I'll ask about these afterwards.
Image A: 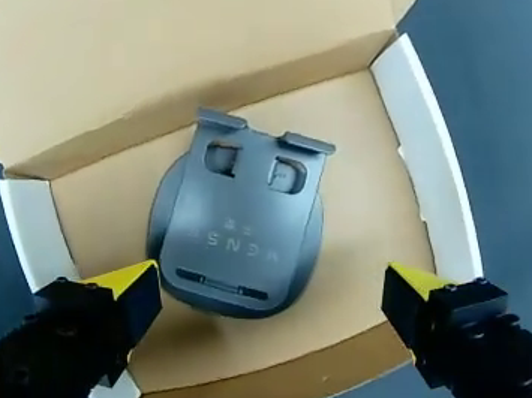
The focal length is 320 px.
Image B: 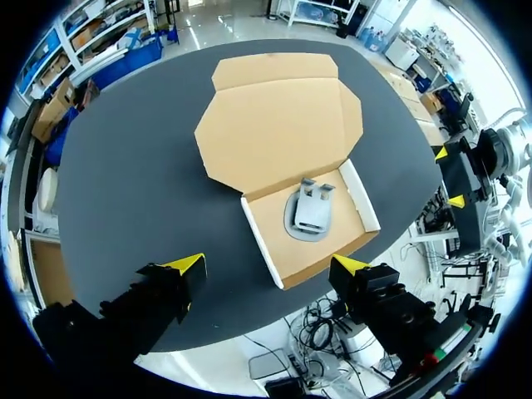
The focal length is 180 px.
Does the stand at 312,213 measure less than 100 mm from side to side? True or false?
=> true
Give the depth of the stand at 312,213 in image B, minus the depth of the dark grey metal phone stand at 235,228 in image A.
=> 137 mm
